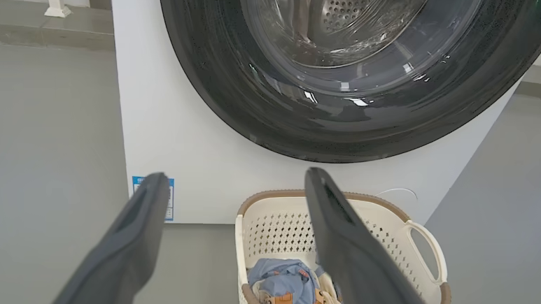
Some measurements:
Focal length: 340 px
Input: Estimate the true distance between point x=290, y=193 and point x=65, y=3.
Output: 110.2 centimeters.
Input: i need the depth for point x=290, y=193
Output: 56.9 centimeters.
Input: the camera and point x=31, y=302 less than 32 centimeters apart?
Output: No.
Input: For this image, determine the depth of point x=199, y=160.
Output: 51.9 centimeters.
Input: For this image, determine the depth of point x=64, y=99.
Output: 85.9 centimeters.
